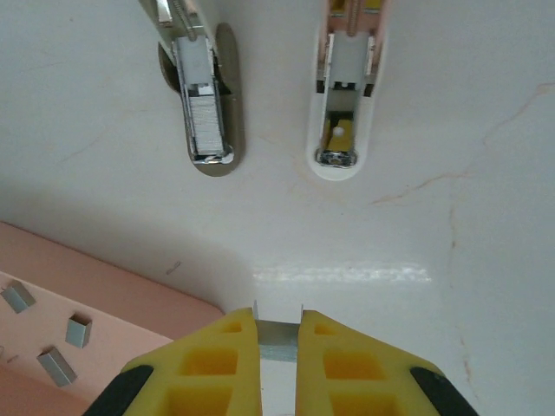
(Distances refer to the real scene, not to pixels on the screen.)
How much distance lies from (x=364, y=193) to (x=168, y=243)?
11.0 cm

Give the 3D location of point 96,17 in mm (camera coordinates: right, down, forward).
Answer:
(-85, -91, 161)

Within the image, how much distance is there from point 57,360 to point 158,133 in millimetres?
175

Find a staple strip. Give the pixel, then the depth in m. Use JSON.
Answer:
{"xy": [277, 329], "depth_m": 0.092}

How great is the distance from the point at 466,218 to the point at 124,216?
17.8 cm

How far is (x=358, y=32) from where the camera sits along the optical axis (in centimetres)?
12.5

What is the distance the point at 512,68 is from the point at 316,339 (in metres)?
0.140

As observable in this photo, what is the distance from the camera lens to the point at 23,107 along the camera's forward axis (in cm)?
18.1

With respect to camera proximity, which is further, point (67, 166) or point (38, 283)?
point (67, 166)

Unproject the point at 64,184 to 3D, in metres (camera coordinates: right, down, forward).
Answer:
(-0.120, -0.014, 0.191)

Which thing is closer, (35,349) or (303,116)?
(303,116)

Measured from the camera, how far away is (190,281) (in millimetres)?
197

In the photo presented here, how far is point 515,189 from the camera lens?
0.154 m

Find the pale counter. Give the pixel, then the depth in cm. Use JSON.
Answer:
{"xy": [451, 261], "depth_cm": 16.8}

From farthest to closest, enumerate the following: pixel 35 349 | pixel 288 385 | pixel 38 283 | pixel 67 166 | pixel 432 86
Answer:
pixel 35 349 → pixel 288 385 → pixel 67 166 → pixel 38 283 → pixel 432 86

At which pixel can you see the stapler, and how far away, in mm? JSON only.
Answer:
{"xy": [205, 113], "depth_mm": 148}

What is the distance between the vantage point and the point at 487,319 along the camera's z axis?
0.175 m

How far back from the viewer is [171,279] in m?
0.199

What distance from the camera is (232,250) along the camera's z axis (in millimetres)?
187

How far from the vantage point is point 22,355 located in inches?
9.35
